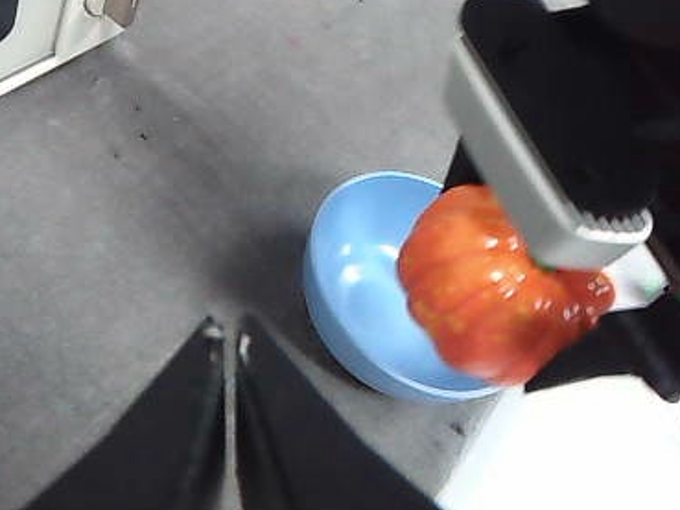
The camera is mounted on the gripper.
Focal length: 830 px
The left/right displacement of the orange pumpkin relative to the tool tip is 85 mm to the right.
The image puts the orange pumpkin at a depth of 267 mm.
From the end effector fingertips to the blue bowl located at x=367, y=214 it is 382 mm.
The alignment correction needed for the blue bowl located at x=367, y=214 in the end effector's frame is 82 mm to the right and 147 mm down.
